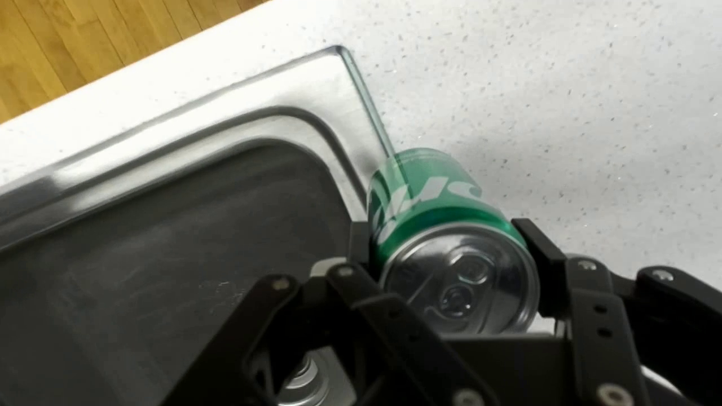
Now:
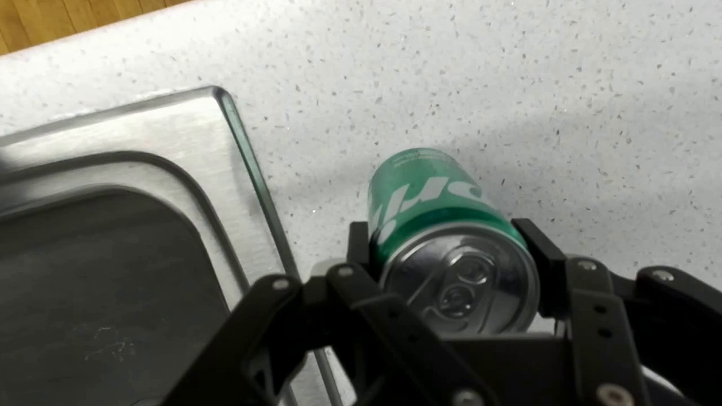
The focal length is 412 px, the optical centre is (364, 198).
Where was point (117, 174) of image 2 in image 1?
[263, 127]
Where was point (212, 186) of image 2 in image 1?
[340, 126]
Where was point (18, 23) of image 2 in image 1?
[61, 49]
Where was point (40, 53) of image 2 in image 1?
[202, 38]
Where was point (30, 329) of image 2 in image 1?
[163, 291]
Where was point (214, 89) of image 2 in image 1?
[336, 47]
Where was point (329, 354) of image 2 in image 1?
hidden
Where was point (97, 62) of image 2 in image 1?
[245, 39]
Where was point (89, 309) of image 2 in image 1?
[211, 267]
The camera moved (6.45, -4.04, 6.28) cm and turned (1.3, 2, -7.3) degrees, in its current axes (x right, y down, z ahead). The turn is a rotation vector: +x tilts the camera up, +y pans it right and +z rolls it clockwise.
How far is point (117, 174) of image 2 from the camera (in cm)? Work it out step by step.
Match in image 1: (263, 127)
Lens distortion: small
With the camera's turn undone = (263, 127) rotated by (-1.3, -2, 7.3) degrees = (257, 123)
Shift in x = 257 - 117 = 140 px
Pixels from centre = 257 - 364 = -107 px
Depth = (focal length * move right - pixels from centre * move ahead) / shift = (412 * 6.45 - (-107) * 6.28) / 140 = (2657.4 - (-671.96)) / 140 = 3329.36 / 140 = 23.8 cm
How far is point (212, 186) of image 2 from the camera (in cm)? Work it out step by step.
Match in image 1: (340, 126)
Lens distortion: small
With the camera's turn undone = (340, 126) rotated by (-1.3, -2, 7.3) degrees = (334, 132)
Shift in x = 334 - 212 = 122 px
Pixels from centre = 334 - 364 = -30 px
Depth = (focal length * move right - pixels from centre * move ahead) / shift = (412 * 6.45 - (-30) * 6.28) / 122 = (2657.4 - (-188.4)) / 122 = 2845.8 / 122 = 23.3 cm
